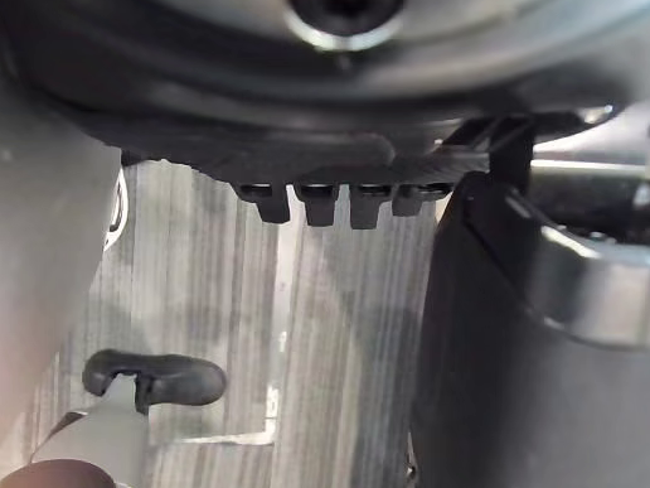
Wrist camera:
Out of the point at (491, 131) and the point at (156, 465), which one is the farther away?
A) the point at (156, 465)
B) the point at (491, 131)

A

Does the gap between the lens and the point at (614, 401) exceed 7 cm?
A) No
B) Yes

A

Let me know the depth of the point at (597, 105).
A) 4.7 cm
B) 7.4 cm
C) 11.5 cm

A

How far back from the lens is the point at (349, 249)?
A) 62.1 cm
B) 111.3 cm

A

What is the distance between the camera and the point at (155, 409)?
A) 320.7 cm
B) 105.1 cm
C) 60.2 cm
D) 183.6 cm

C

Where along the depth axis is the point at (314, 382), counting from the camera?
A) 42.7 cm
B) 64.7 cm

B

